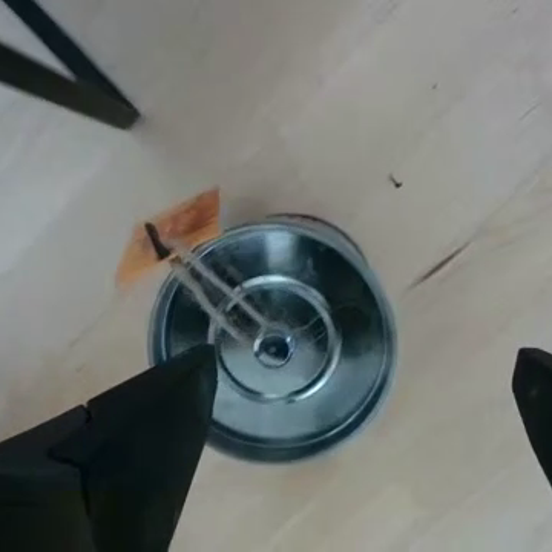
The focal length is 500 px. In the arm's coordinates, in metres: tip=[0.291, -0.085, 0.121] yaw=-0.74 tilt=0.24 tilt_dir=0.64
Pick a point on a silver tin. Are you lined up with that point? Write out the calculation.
Silver tin: at (269, 358)
Where the gripper would land: (342, 323)
Gap right in the image ≈ -0.024 m
Gap up in the image ≈ -0.011 m
Image right, in the arm's axes = (cos(yaw), sin(yaw)) = (cos(-0.74), sin(-0.74)) = (0.738, -0.674)
Image up, in the arm's axes = (-sin(yaw), cos(yaw)) = (0.674, 0.738)
Move = gap right * image right + gap up * image up = -0.024 * (0.738, -0.674) + (-0.011) * (0.674, 0.738) = (-0.025, 0.008) m
Target = tip + move = (0.291, -0.085) + (-0.025, 0.008) = (0.266, -0.077) m
Length of the move = sqrt((-0.025)^2 + 0.008^2) = 0.026 m
Lined up (within 0.02 m)? 0.026 >= 0.02, so no
